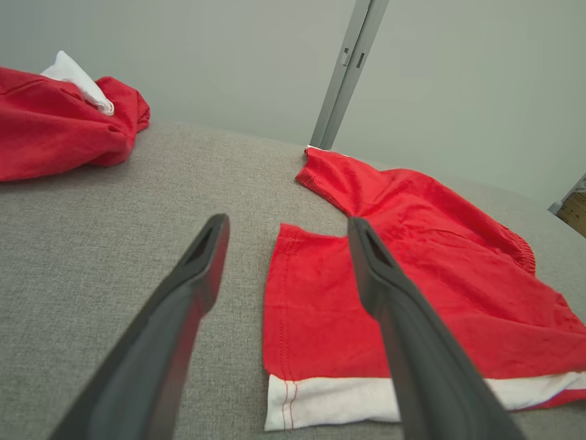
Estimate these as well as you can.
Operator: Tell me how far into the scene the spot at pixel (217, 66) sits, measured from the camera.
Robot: I'd estimate 60.8 centimeters.
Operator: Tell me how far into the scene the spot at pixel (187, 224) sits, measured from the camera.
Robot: I'd estimate 24.5 centimeters.
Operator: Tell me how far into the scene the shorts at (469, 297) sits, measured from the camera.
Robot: I'd estimate 26.2 centimeters.
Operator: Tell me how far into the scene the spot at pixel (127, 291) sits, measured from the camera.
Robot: I'd estimate 18.7 centimeters.
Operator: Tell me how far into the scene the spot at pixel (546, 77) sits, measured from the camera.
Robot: I'd estimate 74.3 centimeters.
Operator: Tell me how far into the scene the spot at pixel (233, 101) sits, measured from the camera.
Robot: I'd estimate 66.6 centimeters.
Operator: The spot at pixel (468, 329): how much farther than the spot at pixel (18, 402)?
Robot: By about 9.1 centimeters.
